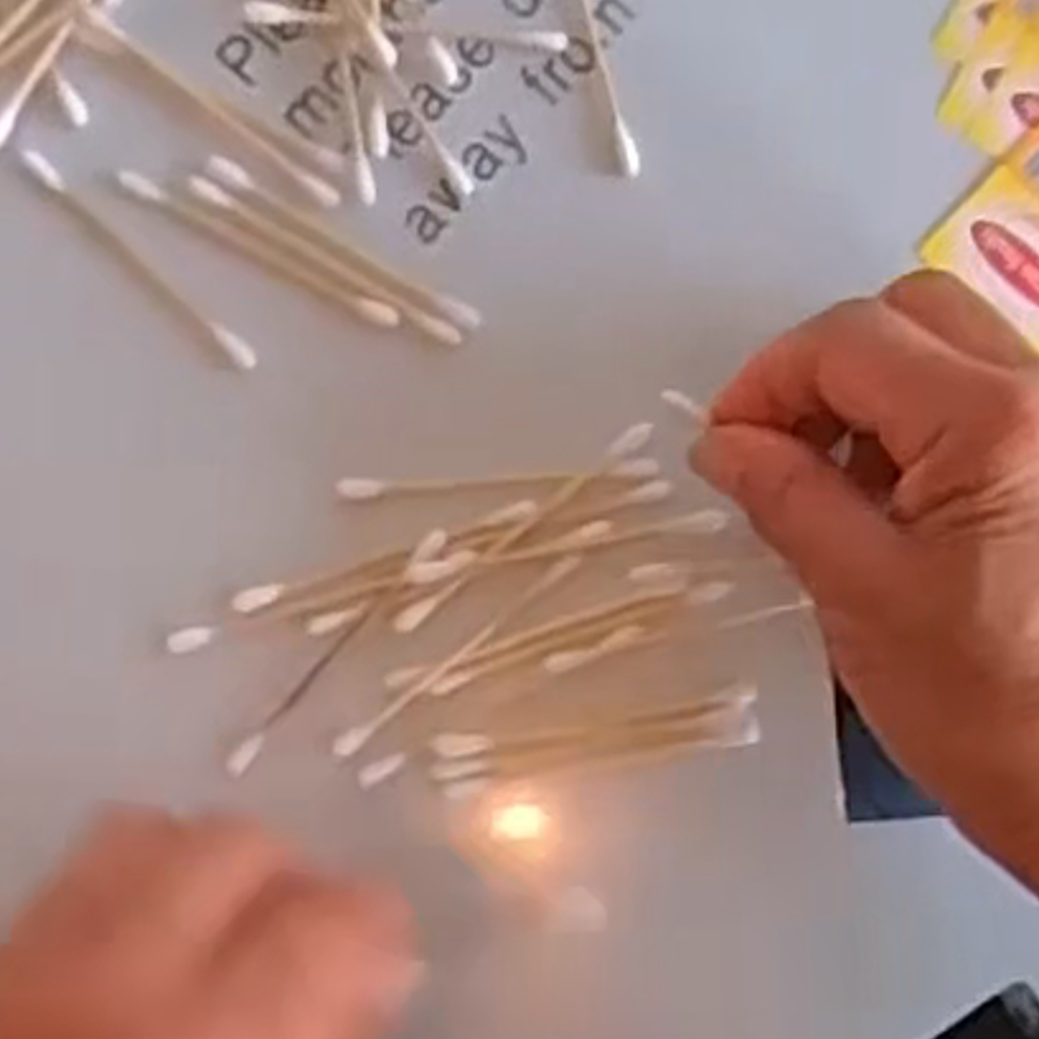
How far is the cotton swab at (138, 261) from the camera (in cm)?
39.5
